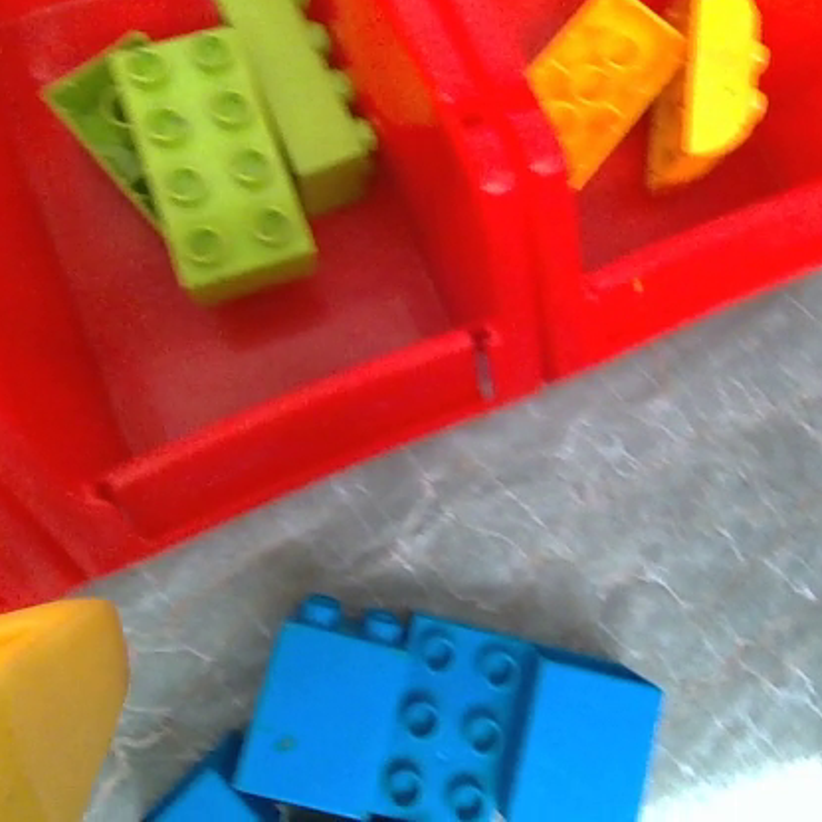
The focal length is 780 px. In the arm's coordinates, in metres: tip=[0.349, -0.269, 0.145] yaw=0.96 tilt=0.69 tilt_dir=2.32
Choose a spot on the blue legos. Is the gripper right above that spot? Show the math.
Blue legos: at (452, 723)
Going straight down, the gripper lands at: (398, 575)
Offset right in the image ≈ 0.012 m
Offset up in the image ≈ -0.034 m
Image right, in the arm's axes = (cos(yaw), sin(yaw)) = (cos(0.96), sin(0.96)) = (0.574, 0.819)
Image up, in the arm's axes = (-sin(yaw), cos(yaw)) = (-0.819, 0.574)
Move = offset right × image right + offset up × image up = 0.012 × (0.574, 0.819) + (-0.034) × (-0.819, 0.574) = (0.035, -0.010) m
Goal = tip + move = (0.349, -0.269) + (0.035, -0.010) = (0.384, -0.279) m
Length of the move = √(0.035² + (-0.010)²) = 0.036 m
Lined up (within 0.02 m)? 0.036 ≥ 0.02, so no
